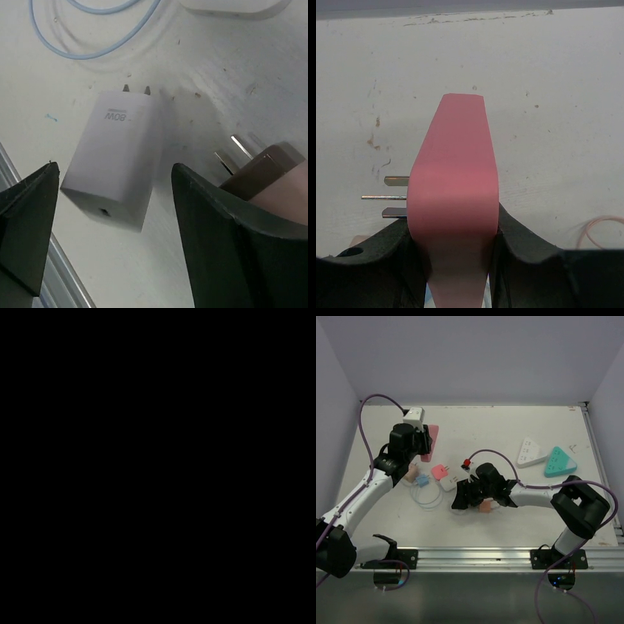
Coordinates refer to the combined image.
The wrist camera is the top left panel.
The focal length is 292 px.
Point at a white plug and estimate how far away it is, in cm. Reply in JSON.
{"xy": [115, 156], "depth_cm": 13.6}
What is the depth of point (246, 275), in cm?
6.5
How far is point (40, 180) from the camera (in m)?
0.117
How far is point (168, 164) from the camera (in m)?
0.183
